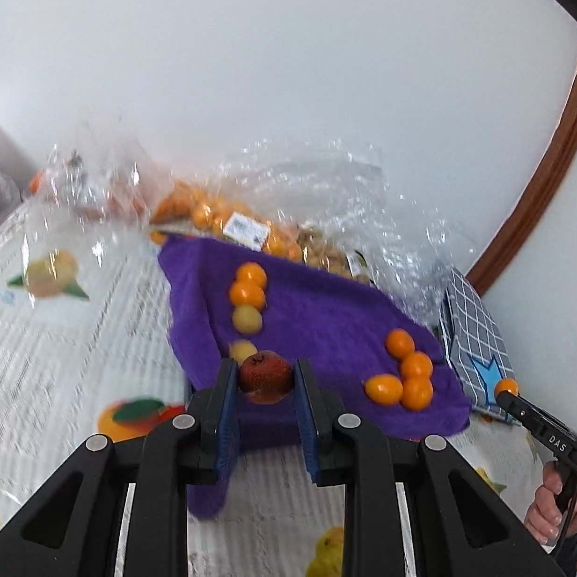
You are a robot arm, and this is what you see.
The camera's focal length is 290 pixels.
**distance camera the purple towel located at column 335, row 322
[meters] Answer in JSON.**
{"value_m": 0.349}

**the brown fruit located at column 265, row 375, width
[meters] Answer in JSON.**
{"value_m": 0.021}

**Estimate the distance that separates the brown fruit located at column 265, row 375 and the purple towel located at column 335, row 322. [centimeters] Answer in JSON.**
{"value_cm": 25.1}

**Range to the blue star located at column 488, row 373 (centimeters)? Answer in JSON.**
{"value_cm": 39.0}

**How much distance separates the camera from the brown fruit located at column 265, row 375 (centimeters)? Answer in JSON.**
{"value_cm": 11.3}

